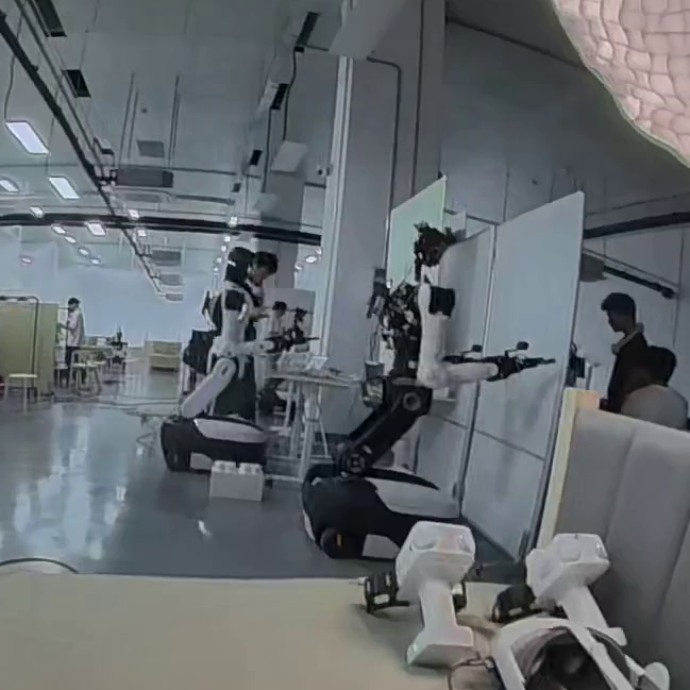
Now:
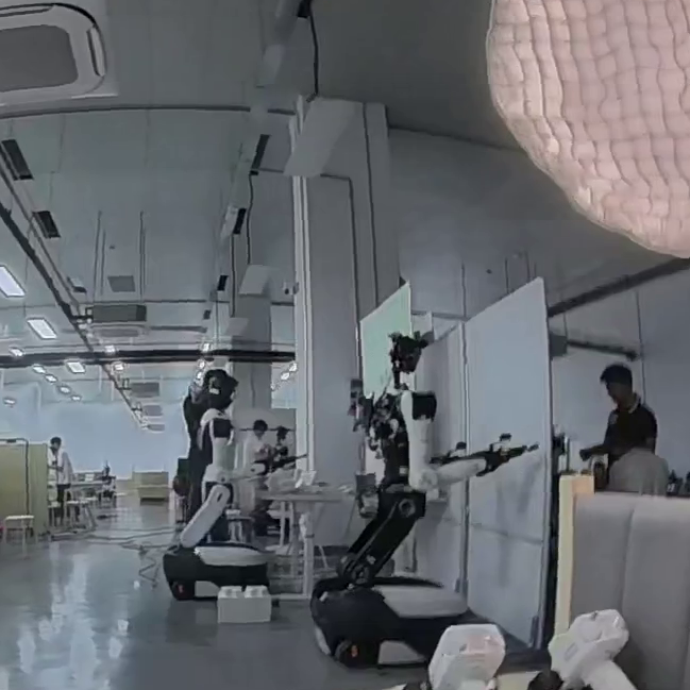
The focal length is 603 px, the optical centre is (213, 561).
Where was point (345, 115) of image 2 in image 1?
[399, 1]
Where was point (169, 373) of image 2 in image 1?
[193, 244]
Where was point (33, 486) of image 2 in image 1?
[39, 346]
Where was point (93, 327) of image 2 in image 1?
[116, 190]
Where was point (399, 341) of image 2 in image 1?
[425, 233]
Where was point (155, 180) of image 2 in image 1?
[194, 46]
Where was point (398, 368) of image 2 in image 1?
[420, 260]
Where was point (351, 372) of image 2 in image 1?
[376, 262]
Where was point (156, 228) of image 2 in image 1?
[191, 95]
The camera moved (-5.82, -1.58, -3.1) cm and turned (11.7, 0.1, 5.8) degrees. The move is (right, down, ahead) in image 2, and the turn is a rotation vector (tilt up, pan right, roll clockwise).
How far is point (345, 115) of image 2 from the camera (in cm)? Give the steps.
Match in image 1: (399, 1)
Lens distortion: too large to triangulate
Estimated depth ≈ 345.0 cm
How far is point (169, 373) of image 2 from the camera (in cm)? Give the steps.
Match in image 1: (193, 244)
Lens distortion: too large to triangulate
Estimated depth ≈ 694.7 cm
